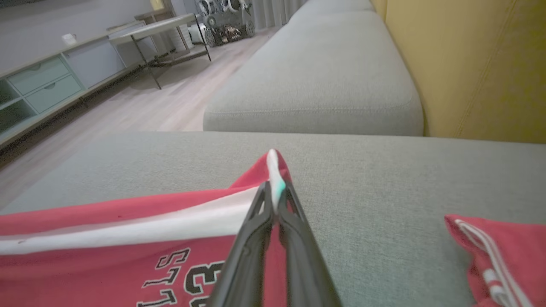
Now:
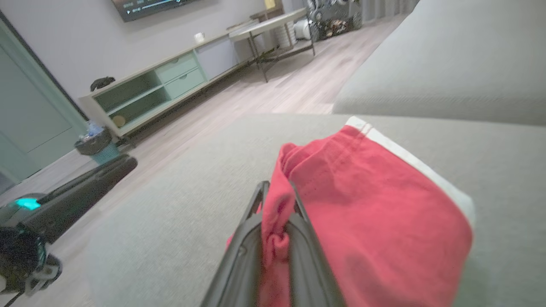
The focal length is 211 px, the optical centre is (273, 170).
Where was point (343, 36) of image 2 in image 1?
[238, 43]
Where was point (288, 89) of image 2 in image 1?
[183, 97]
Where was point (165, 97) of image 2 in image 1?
[27, 111]
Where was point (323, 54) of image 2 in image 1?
[219, 60]
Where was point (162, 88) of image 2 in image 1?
[20, 102]
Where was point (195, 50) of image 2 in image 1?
[63, 54]
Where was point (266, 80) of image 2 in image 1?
[159, 86]
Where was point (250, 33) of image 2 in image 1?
[131, 37]
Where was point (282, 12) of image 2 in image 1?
[172, 15]
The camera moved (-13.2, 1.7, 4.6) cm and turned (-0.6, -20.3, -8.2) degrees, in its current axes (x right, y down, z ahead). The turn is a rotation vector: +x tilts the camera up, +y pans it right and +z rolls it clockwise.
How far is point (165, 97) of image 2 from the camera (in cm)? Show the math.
Same point in image 1: (27, 111)
Lens distortion: too large to triangulate
Estimated depth ≈ 203.5 cm
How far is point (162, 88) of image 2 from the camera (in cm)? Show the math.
Same point in image 1: (20, 102)
Lens distortion: too large to triangulate
Estimated depth ≈ 196.3 cm
